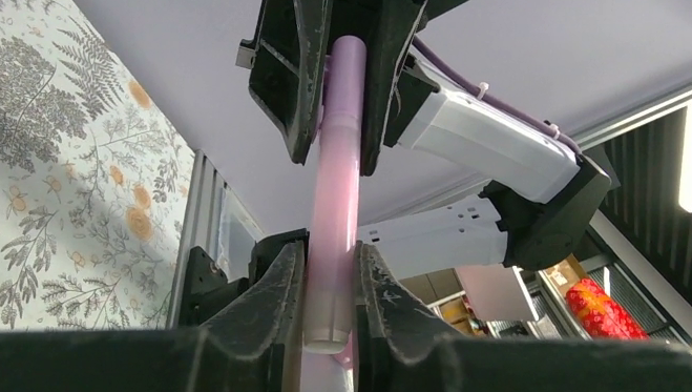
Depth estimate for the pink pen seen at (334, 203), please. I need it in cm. 14.1 centimeters
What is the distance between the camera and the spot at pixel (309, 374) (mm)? 738 millimeters
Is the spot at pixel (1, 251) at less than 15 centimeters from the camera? no
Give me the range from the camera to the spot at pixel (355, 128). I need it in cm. 15.7 centimeters
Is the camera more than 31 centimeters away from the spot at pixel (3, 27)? yes
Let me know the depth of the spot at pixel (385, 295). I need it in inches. 3.8 inches
